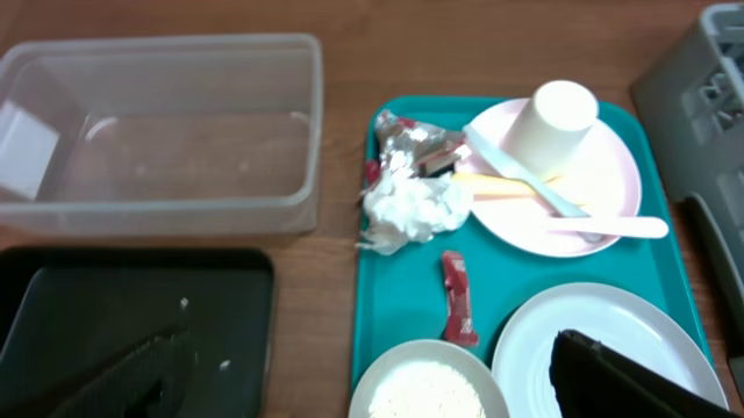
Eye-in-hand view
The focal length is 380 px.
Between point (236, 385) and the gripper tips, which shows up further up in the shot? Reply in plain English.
In the shot, the gripper tips appear further up.
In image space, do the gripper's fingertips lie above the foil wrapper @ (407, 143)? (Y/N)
N.
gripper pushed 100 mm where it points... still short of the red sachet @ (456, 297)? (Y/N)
Y
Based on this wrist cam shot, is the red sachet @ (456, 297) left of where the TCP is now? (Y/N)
N
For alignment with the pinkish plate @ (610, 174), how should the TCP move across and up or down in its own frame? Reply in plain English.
The alignment correction needed for the pinkish plate @ (610, 174) in the end effector's frame is 252 mm to the right and 69 mm down.
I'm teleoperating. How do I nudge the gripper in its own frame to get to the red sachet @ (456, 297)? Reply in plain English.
The fingertips will meet the red sachet @ (456, 297) after a gripper-frame move of 75 mm to the right, 150 mm down and 202 mm forward.
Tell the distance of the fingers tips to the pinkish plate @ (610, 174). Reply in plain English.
Around 400 mm, I'd say.
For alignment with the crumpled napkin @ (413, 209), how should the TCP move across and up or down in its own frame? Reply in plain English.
To center the crumpled napkin @ (413, 209) on the tool axis, the gripper moves 35 mm to the right and 73 mm down.
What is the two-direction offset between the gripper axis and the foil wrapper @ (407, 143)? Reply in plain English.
To center the foil wrapper @ (407, 143) on the tool axis, the gripper moves 36 mm to the right and 40 mm down.
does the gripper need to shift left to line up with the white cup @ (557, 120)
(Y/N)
N
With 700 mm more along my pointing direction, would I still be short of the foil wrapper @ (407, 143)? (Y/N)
N
